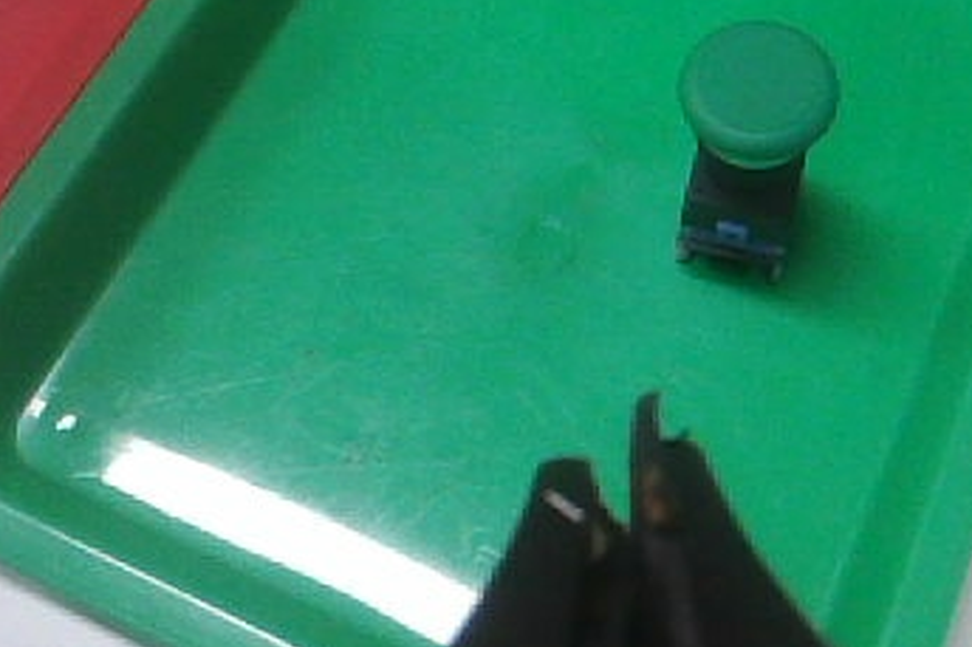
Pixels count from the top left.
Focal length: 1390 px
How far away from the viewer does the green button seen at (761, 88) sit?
about 33 cm
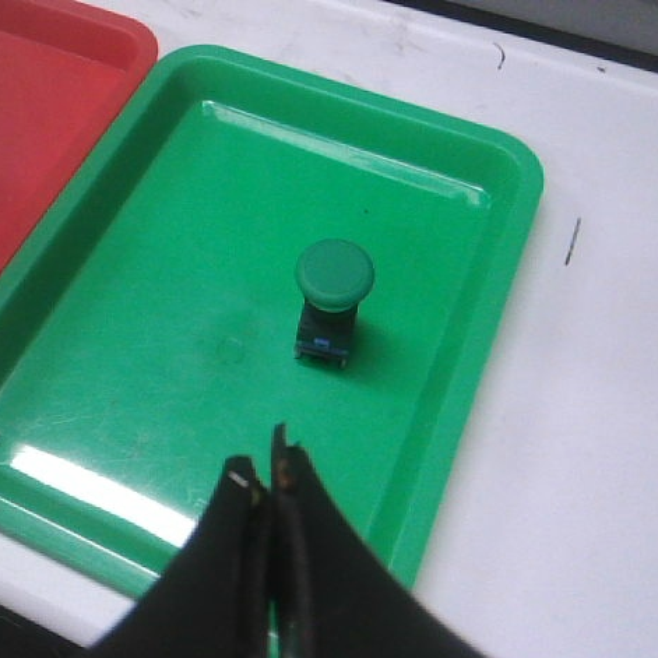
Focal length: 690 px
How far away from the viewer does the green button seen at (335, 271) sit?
about 33 cm
